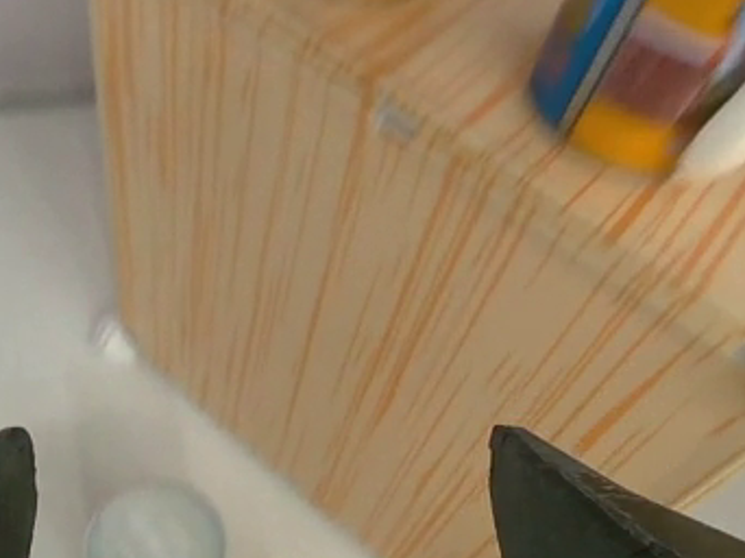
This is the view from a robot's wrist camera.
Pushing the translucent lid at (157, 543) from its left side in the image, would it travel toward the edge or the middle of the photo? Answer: The middle
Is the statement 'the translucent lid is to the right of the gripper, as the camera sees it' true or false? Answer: False
